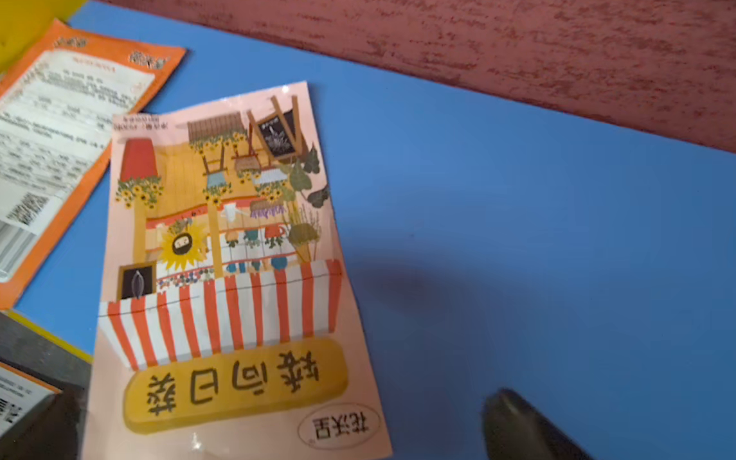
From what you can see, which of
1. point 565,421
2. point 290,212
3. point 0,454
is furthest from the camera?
point 290,212

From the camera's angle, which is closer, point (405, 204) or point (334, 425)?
point (334, 425)

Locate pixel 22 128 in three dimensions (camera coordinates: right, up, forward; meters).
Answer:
(-0.202, 0.054, 0.212)

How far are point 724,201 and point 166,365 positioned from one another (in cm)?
25.3

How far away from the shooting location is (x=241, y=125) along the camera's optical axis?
226 mm

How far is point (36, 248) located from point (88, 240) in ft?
0.078

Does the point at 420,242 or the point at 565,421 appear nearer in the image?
the point at 565,421

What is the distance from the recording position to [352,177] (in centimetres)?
22.3

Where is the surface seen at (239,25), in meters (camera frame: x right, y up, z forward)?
(-0.139, 0.207, 0.429)

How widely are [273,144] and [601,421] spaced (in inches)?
6.69

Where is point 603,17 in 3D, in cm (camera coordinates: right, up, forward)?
(17.6, 15.6, 36.5)

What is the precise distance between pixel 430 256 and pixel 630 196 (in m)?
0.098

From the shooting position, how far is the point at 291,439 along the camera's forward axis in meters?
0.165

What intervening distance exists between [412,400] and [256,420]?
0.059 metres

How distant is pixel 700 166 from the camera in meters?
0.242

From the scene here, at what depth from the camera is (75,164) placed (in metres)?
0.207

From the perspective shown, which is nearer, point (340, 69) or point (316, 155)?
point (316, 155)

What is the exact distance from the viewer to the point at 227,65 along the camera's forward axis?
253 mm

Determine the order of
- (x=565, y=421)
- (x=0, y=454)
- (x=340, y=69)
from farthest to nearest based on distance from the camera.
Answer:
(x=340, y=69) > (x=565, y=421) > (x=0, y=454)

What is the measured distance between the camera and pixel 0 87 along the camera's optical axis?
22.1cm

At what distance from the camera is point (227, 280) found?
18.7cm

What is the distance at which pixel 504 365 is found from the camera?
188 mm

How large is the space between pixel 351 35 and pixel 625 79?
0.234m
